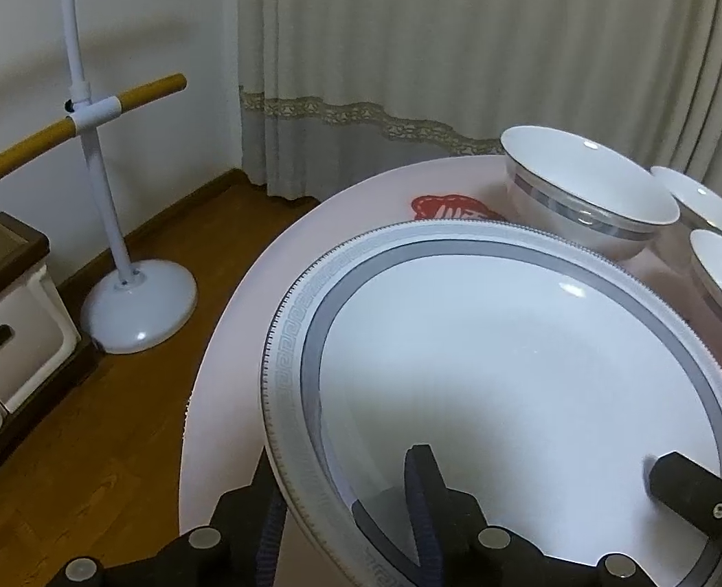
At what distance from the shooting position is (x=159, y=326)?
1121 mm

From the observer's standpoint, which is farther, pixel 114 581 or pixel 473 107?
pixel 473 107

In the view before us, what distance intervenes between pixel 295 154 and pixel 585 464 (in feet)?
4.706

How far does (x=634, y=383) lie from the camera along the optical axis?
18.3 centimetres

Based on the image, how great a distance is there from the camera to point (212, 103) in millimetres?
1391

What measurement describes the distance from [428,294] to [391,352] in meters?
0.033

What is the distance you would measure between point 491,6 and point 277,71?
2.276ft

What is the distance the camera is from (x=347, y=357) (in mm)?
135

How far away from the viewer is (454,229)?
181 millimetres

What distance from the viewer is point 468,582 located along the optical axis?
60 millimetres

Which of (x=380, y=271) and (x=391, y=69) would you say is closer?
(x=380, y=271)

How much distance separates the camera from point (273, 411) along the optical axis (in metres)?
0.099

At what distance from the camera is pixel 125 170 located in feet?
3.942

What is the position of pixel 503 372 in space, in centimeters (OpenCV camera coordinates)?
(6.0, 3.2, 17.3)

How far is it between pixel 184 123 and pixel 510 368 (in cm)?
147.4

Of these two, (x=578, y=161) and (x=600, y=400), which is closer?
(x=600, y=400)

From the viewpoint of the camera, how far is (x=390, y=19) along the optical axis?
1042 mm

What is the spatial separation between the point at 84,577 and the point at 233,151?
1732 mm

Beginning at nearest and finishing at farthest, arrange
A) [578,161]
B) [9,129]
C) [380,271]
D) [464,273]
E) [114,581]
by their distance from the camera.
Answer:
[114,581] → [380,271] → [464,273] → [578,161] → [9,129]

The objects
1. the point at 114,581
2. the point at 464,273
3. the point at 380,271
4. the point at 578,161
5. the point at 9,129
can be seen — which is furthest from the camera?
the point at 9,129

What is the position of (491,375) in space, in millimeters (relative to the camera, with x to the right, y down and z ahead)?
(54, 33, 170)

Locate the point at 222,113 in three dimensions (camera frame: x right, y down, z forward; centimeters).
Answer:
(-50.0, -69.1, 146.1)

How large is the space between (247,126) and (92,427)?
3.705 ft
